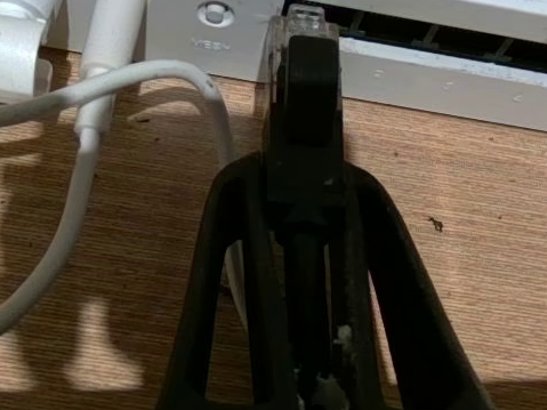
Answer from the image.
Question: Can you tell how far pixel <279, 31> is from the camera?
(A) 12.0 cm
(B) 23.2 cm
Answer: A

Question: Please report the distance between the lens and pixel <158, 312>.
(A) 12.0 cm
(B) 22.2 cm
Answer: A

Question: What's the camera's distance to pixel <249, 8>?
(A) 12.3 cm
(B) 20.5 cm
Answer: A

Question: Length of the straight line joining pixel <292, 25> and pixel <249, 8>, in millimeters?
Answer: 9 mm

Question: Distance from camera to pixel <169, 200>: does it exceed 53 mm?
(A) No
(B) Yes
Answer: B

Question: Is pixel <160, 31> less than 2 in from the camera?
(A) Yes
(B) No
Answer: B

